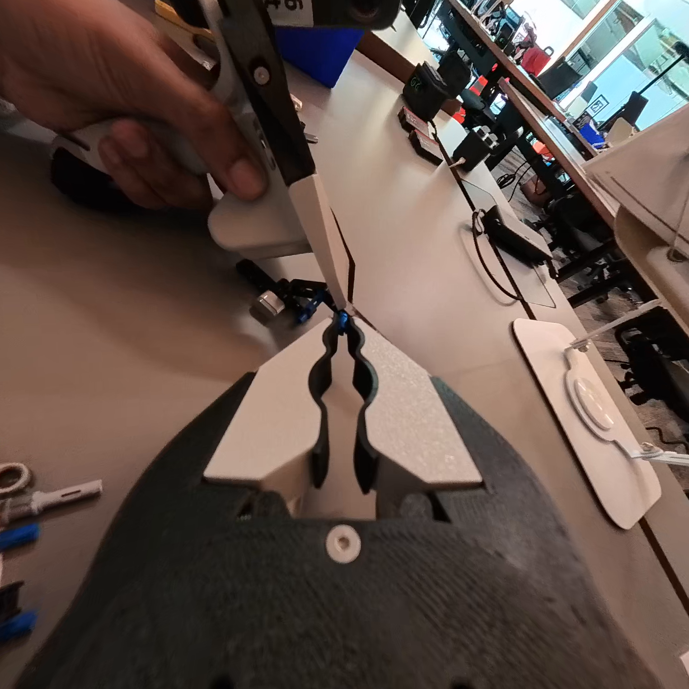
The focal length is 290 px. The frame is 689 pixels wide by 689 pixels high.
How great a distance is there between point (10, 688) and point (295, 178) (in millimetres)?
189

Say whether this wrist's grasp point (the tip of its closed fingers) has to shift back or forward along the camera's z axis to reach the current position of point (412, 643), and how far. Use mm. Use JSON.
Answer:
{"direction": "back", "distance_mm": 113}

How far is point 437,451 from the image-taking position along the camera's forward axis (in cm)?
7.0

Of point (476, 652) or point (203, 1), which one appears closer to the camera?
point (476, 652)

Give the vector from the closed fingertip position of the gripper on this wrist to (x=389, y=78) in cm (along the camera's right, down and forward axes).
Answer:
(8.7, -49.6, 40.2)

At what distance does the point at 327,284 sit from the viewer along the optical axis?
163 millimetres

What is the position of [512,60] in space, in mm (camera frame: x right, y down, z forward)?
(1111, -1875, 1906)

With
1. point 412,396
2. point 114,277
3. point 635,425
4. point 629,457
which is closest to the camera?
point 412,396

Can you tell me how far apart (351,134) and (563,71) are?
3601mm

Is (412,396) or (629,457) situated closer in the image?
(412,396)

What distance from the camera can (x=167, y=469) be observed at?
0.216 ft

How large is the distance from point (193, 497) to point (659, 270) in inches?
13.04

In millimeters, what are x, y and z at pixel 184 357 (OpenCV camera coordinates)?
(-80, 7, 144)

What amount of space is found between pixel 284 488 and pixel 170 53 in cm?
18.0

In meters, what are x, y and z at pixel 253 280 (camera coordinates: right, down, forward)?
(-0.057, -0.040, 0.181)

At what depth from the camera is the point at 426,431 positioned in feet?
0.246

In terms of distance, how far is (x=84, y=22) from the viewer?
10.5 cm

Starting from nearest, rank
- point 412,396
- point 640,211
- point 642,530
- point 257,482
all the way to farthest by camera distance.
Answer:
point 257,482 < point 412,396 < point 640,211 < point 642,530

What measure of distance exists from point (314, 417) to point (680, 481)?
345.0 cm

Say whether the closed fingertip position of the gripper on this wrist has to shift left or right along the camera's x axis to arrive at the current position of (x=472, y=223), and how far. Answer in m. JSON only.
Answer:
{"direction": "right", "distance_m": 0.191}

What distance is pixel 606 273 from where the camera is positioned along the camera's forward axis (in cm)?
312.6

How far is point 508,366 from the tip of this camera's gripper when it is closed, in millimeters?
228

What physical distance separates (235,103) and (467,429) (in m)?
0.158

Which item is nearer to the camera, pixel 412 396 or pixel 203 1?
pixel 412 396

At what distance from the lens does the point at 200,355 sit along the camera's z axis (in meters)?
0.149

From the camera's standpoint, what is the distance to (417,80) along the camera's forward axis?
0.515 m

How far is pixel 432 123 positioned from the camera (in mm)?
527
